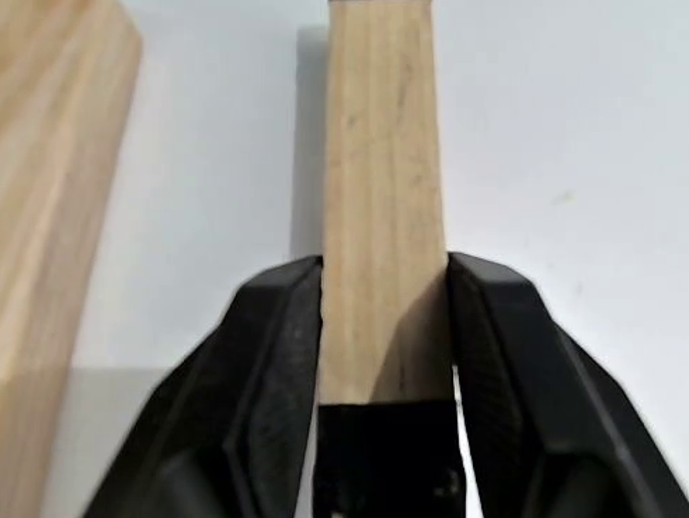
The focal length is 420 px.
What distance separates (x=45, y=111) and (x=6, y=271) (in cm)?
4.0

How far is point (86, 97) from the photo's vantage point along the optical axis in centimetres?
11.1

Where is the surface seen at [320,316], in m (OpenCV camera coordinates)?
(-0.005, 0.012, 0.090)

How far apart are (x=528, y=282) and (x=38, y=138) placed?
114 millimetres

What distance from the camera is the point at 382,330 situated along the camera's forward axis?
8.7 cm

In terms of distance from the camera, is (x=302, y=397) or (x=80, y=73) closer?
(x=302, y=397)

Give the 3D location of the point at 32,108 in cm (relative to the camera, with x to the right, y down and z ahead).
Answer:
(-7.5, -3.6, 10.7)

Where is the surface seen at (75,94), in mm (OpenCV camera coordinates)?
(-67, -41, 111)

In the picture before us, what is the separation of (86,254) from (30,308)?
2.2 centimetres

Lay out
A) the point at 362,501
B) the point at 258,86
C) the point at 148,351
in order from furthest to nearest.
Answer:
the point at 258,86, the point at 148,351, the point at 362,501

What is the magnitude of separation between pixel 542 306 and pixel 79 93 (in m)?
0.119

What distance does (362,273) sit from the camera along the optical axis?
0.091 meters

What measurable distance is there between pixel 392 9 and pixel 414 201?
55 mm

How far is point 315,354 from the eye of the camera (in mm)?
87

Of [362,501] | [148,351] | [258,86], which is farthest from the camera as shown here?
[258,86]

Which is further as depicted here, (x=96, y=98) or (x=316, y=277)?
(x=96, y=98)

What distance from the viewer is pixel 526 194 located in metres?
0.119

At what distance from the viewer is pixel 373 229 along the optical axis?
9.5 cm

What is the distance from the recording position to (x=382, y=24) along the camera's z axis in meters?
0.110

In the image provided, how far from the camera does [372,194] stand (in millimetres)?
97

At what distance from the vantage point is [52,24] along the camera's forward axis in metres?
0.116

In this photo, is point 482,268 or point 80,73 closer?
point 482,268
